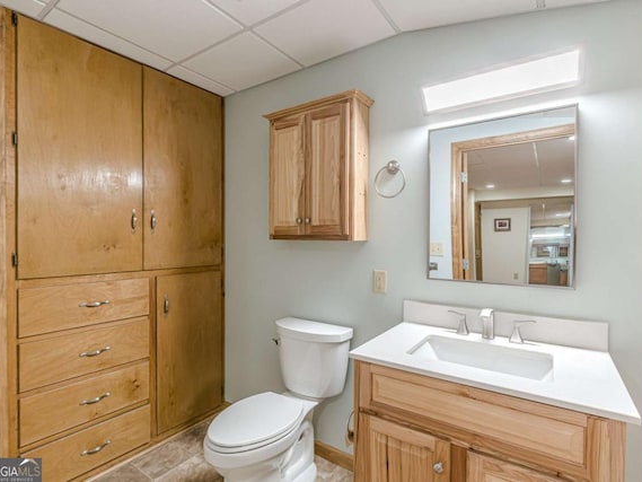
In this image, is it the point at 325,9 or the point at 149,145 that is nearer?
the point at 325,9

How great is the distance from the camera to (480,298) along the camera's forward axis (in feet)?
5.22

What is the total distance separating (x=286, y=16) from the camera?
1661 mm

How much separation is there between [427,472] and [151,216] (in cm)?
200

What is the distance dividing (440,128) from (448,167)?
7.9 inches

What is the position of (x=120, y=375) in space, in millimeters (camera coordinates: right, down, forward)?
(-1159, 776, 2038)

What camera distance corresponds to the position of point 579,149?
1.38 meters

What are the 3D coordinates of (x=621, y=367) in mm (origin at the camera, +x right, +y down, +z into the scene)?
(1153, 485, 1298)

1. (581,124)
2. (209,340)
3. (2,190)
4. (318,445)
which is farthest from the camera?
(209,340)

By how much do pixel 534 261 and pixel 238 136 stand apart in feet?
6.74

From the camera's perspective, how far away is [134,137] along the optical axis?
2.12 m

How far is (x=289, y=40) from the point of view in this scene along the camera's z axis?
6.10 ft

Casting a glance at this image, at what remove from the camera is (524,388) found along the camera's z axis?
1018mm

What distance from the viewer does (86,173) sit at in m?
1.92

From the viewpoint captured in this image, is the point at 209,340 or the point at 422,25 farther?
the point at 209,340

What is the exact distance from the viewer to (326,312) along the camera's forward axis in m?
2.09

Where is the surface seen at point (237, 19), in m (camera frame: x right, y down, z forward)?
(-0.40, -1.08, 1.70)

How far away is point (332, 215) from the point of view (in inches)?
71.8

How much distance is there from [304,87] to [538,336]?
187 cm

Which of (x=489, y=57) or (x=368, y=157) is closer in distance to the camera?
(x=489, y=57)

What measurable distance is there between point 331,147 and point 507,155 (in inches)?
33.2

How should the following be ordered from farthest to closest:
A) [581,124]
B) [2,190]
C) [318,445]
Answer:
[318,445] → [2,190] → [581,124]

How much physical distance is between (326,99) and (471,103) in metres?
0.71
